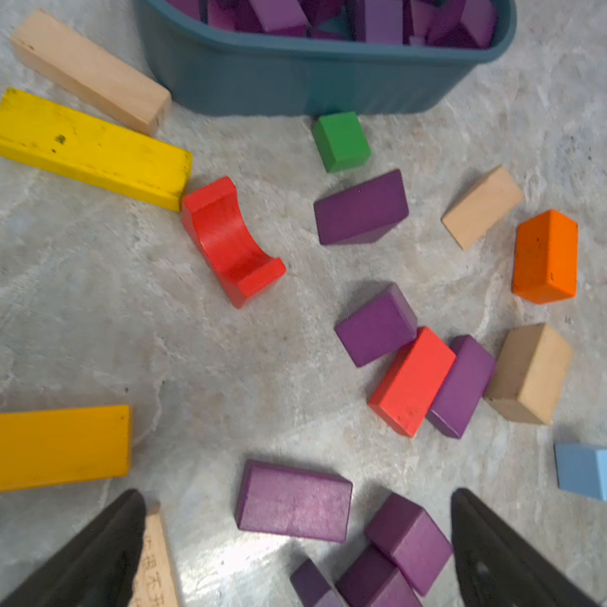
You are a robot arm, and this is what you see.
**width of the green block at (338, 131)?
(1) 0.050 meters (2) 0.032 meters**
2

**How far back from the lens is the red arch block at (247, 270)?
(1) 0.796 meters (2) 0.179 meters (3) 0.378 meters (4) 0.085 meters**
2

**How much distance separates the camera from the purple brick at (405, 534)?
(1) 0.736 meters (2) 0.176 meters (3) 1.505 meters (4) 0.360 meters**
2

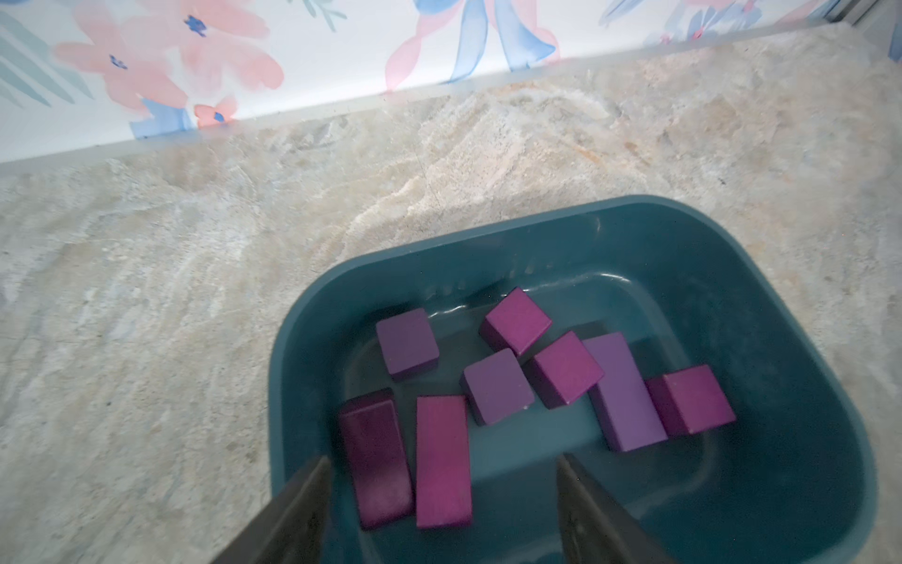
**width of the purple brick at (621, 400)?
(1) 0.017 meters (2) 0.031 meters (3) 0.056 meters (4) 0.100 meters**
2

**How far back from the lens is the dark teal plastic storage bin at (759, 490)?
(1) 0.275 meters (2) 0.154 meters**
2

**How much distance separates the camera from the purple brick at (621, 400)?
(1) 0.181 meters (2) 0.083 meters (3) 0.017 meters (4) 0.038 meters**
1

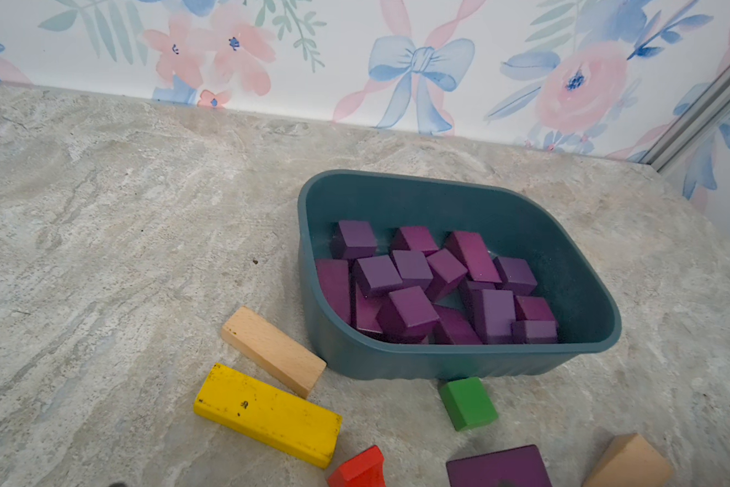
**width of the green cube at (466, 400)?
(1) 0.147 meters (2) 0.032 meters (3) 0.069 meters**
2

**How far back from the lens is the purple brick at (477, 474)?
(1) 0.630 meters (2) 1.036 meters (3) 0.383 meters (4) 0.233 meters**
4

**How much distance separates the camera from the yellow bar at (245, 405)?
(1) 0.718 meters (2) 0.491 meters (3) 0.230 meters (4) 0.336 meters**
3

